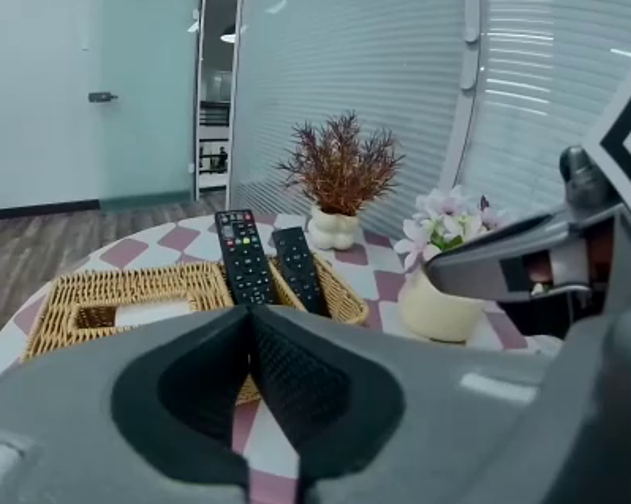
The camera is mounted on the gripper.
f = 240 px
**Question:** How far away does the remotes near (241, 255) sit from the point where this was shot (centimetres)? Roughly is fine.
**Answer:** 26 centimetres or so.

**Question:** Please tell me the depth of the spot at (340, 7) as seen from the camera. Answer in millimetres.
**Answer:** The depth is 493 millimetres.

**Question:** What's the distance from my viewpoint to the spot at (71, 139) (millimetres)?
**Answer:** It's about 1095 millimetres away.

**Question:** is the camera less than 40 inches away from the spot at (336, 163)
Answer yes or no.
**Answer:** yes

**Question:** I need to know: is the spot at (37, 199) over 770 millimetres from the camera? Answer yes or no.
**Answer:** yes

